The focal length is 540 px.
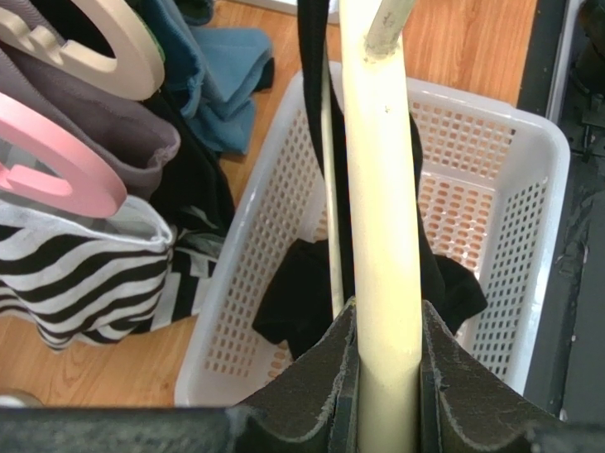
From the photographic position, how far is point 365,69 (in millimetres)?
107

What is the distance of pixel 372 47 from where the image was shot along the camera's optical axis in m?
0.107

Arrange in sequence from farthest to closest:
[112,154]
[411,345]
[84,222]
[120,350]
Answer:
1. [120,350]
2. [112,154]
3. [84,222]
4. [411,345]

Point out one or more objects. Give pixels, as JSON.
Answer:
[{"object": "cream hanger", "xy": [385, 191]}]

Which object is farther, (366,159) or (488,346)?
(488,346)

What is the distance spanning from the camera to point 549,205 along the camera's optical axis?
17.45 inches

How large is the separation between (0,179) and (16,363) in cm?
41.2

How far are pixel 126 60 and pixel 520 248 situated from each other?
1.242 ft

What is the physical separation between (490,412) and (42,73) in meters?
0.273

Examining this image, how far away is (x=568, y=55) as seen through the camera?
1.957 ft

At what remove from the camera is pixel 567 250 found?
52.7cm

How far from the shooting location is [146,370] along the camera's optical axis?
0.554m

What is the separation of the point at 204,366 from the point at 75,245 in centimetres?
19.4

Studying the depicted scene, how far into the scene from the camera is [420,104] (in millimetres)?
500

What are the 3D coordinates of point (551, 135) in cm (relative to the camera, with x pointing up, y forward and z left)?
(8.4, 46.1, -22.6)

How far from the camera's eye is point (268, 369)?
53.4 centimetres

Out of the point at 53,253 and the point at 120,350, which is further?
the point at 120,350

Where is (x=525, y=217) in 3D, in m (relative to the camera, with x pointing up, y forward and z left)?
(0.009, 0.486, -0.213)
